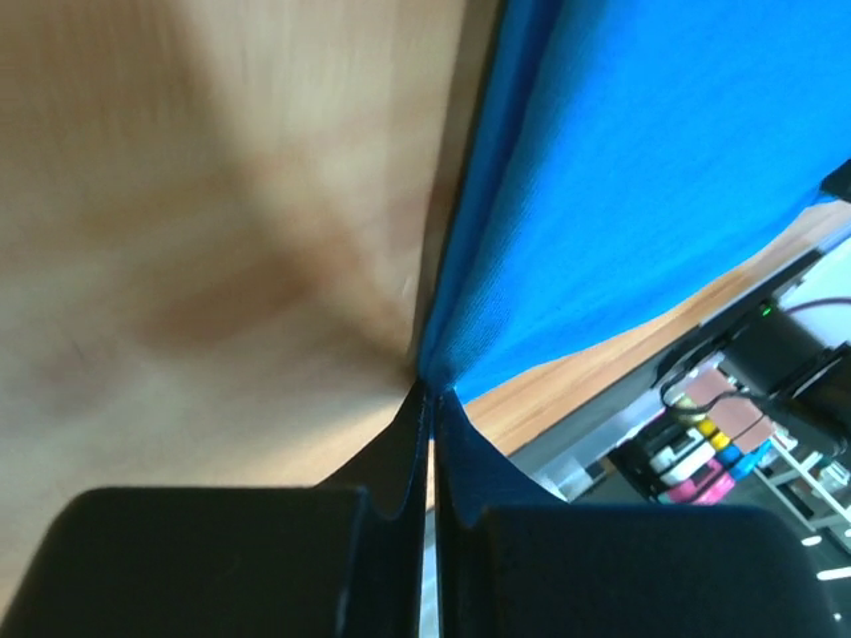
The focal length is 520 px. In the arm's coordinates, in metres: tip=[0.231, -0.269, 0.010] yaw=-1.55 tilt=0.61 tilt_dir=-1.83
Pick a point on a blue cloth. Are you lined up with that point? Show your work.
Blue cloth: pixel (657, 136)
Where the gripper would land, going straight down: (426, 387)
Error right in the image ≈ 0.054 m
Error up in the image ≈ 0.068 m
Image right, in the arm's axes = (cos(yaw), sin(yaw)) = (cos(-1.55), sin(-1.55)) = (0.021, -1.000)
Image up, in the arm's axes = (-sin(yaw), cos(yaw)) = (1.000, 0.021)
Move = error right × image right + error up × image up = 0.054 × (0.021, -1.000) + 0.068 × (1.000, 0.021) = (0.069, -0.053) m
Target = tip + move = (0.231, -0.269) + (0.069, -0.053) = (0.300, -0.322) m
Distance to move = √(0.069² + (-0.053)²) = 0.087 m
Lined up (within 0.02 m)? 0.087 ≥ 0.02, so no
